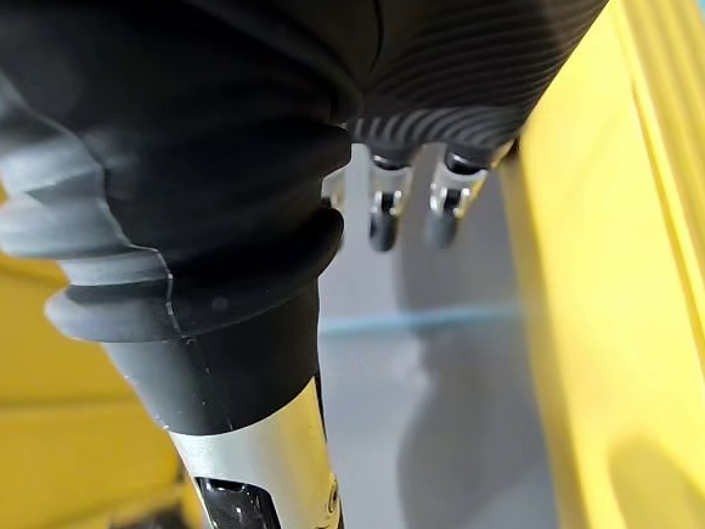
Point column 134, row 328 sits 6.2 cm from the camera.
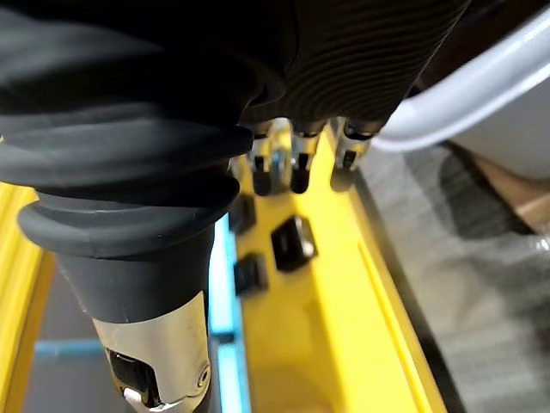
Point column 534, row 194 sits 33.9 cm from the camera.
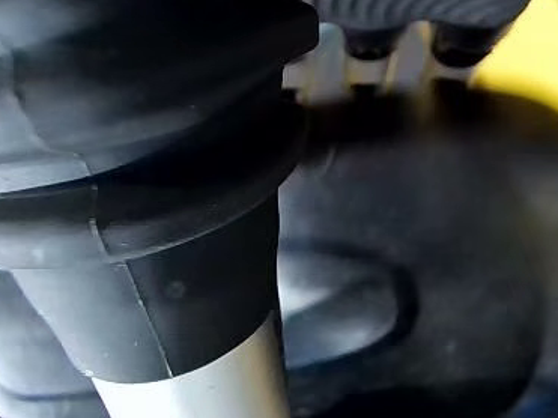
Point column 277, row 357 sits 9.6 cm from the camera.
